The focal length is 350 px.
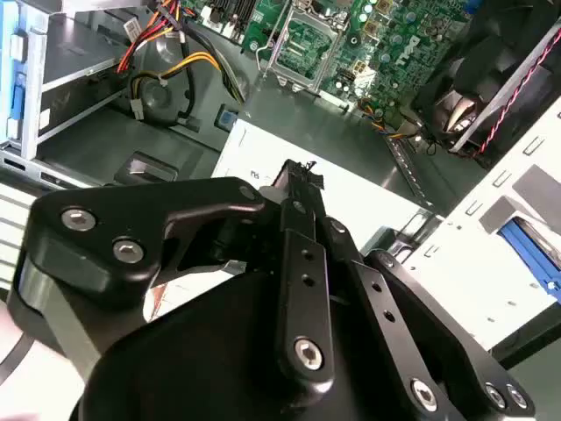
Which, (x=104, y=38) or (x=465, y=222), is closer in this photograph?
(x=465, y=222)

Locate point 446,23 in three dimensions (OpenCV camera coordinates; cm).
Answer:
(14.0, -15.5, 28.7)

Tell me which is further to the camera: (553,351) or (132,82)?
(553,351)

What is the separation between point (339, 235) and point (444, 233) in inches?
4.90

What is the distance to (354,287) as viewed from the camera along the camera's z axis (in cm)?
9.3

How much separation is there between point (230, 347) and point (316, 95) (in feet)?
0.957

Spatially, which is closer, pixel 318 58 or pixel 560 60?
pixel 560 60

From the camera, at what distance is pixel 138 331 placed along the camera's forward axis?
2.47 inches

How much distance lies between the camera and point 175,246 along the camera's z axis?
0.095 m

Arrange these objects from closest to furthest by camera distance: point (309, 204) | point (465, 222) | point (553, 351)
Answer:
point (309, 204)
point (465, 222)
point (553, 351)

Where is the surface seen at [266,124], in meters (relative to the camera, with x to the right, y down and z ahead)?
(-0.007, -0.051, 0.211)

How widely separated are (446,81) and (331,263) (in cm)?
21.0

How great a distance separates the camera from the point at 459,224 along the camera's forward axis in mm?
210

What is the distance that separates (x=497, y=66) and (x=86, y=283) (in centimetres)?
23.3

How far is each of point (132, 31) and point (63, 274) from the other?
267 millimetres

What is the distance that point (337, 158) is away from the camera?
0.220 metres

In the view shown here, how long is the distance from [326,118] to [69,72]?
0.187m

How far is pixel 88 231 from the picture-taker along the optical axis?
0.070 m

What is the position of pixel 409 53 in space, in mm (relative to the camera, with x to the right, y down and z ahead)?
(114, -135, 300)

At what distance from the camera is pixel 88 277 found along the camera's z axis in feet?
0.216

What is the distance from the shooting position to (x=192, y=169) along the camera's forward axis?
32.5 cm

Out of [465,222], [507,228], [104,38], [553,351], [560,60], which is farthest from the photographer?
[553,351]

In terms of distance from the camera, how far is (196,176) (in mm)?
320
